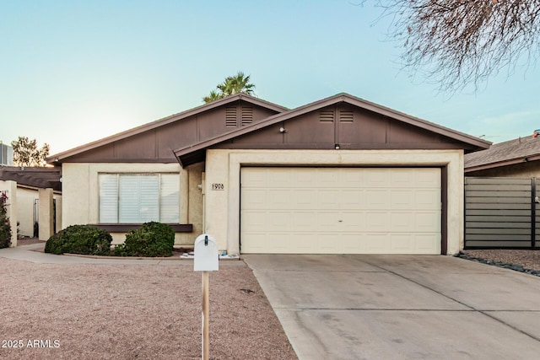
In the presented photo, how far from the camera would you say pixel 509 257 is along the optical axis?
31.0 feet

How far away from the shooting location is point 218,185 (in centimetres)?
970

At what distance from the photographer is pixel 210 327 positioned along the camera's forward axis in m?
4.04

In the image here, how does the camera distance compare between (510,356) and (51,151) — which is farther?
(51,151)

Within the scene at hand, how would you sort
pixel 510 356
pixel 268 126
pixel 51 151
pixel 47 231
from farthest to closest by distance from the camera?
pixel 51 151
pixel 47 231
pixel 268 126
pixel 510 356

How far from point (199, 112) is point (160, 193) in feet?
10.6

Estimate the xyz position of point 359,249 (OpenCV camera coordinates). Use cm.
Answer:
(268, 206, 1002)

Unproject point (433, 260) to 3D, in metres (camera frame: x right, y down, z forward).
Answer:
(4.45, 2.19, 9.16)

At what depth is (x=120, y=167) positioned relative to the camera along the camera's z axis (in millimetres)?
11578

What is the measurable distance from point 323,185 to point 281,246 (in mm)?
2201

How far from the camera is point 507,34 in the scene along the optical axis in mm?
8305

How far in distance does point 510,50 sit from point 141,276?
1010cm

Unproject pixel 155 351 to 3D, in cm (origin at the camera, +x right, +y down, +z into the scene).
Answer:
(-116, 174, 340)

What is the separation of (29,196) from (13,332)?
15.4 metres

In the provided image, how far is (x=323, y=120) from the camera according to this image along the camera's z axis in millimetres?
9906

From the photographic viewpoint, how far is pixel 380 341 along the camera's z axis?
3.81 meters

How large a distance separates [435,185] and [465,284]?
13.5ft

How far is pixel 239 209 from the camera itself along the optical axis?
31.9 feet

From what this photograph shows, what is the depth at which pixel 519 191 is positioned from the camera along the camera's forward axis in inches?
424

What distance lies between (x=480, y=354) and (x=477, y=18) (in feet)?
25.4

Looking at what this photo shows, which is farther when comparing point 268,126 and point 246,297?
point 268,126

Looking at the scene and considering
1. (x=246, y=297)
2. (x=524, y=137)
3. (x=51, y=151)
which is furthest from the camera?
(x=51, y=151)

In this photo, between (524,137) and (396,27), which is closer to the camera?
(396,27)
